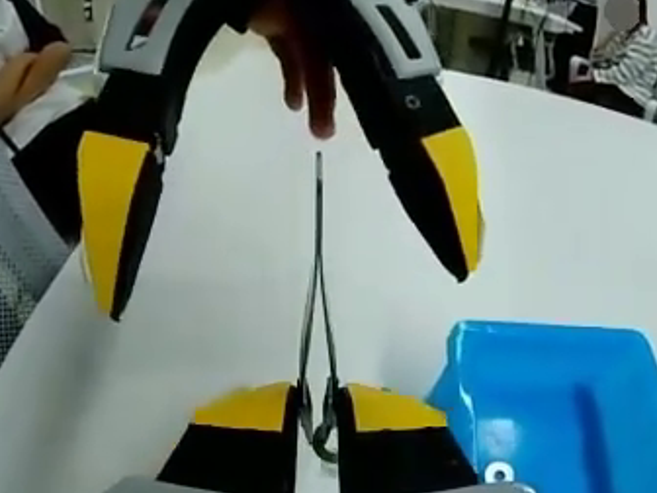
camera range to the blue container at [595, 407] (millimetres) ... 193
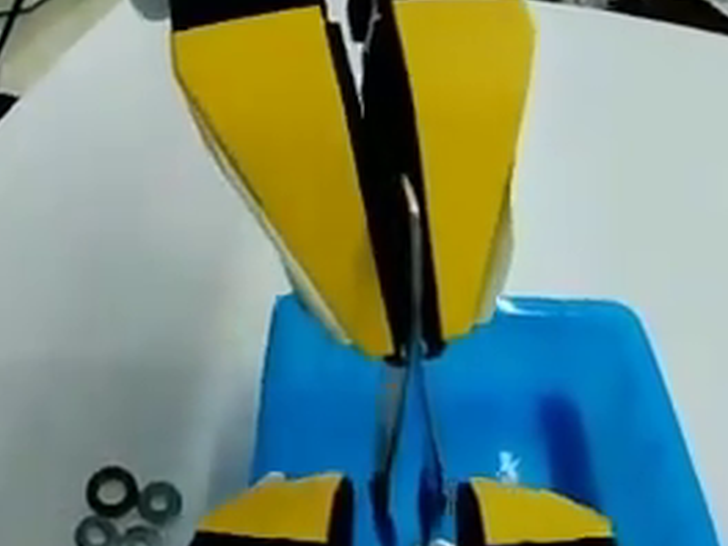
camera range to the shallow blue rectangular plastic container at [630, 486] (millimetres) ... 165
